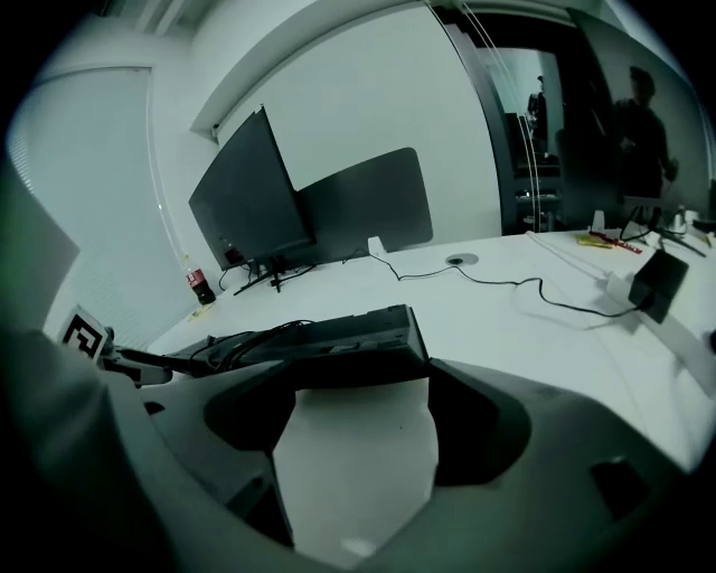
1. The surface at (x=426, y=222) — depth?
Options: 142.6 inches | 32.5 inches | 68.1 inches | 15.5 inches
15.5 inches
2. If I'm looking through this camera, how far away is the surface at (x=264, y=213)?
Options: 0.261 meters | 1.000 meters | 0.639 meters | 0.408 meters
0.408 meters
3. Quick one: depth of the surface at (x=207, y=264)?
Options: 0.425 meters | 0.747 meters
0.747 meters
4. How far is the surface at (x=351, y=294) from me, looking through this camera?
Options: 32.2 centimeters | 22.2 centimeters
32.2 centimeters
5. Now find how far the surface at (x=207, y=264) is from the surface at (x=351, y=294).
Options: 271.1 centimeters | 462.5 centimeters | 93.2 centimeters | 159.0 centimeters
93.2 centimeters
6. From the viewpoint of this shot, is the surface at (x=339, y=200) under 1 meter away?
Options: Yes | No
Yes
